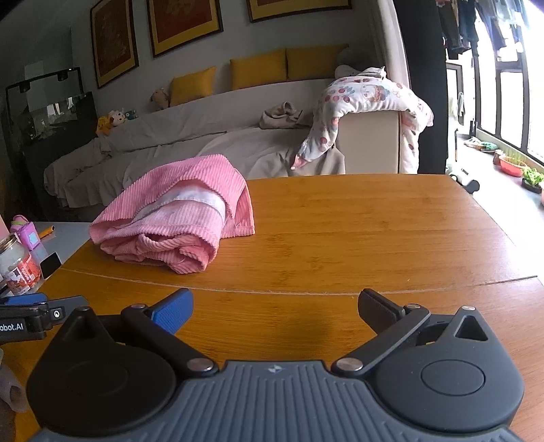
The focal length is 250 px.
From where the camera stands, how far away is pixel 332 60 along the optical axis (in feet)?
4.155

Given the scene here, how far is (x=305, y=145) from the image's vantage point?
2.811 feet

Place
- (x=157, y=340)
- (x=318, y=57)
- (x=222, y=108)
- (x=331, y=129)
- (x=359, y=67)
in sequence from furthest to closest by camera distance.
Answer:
1. (x=222, y=108)
2. (x=318, y=57)
3. (x=359, y=67)
4. (x=331, y=129)
5. (x=157, y=340)

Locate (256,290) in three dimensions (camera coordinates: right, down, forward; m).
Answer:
(-0.016, 0.049, 0.207)

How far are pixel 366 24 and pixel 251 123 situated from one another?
1.044 meters

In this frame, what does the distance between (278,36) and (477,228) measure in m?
1.756

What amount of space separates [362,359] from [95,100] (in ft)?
10.275

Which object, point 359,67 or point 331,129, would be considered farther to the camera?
point 359,67

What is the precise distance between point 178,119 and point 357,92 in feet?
4.675

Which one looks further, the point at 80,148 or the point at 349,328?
the point at 80,148

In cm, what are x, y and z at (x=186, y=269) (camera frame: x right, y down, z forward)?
(-8.7, 3.7, 23.5)

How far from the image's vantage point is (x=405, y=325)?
0.077 metres

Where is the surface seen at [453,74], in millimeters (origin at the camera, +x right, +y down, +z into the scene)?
(2576, -2285, 2456)

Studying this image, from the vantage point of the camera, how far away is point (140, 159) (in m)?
1.364

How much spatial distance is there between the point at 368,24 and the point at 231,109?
1100 mm

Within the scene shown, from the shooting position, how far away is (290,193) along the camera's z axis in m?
0.369

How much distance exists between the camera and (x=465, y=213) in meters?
0.258

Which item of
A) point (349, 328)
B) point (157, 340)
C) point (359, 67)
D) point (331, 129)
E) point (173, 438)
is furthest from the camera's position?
point (359, 67)

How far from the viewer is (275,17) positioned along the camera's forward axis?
1.279 metres

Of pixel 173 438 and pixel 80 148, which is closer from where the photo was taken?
pixel 173 438

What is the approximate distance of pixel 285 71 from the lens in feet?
4.603

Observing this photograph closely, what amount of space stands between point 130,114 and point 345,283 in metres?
2.503

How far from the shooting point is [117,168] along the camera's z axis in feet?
4.325
